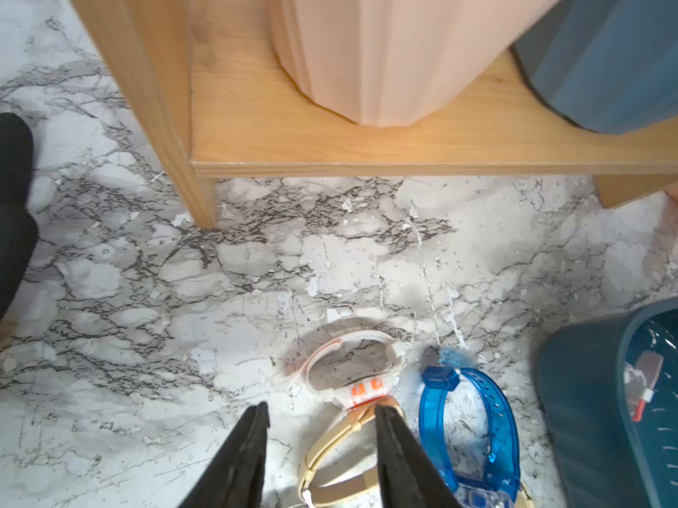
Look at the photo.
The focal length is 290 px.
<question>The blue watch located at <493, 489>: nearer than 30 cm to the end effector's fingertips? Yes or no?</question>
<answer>yes</answer>
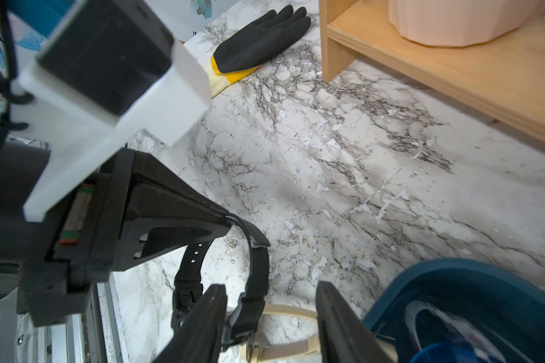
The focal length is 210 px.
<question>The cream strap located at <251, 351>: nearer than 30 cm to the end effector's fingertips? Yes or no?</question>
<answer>yes</answer>
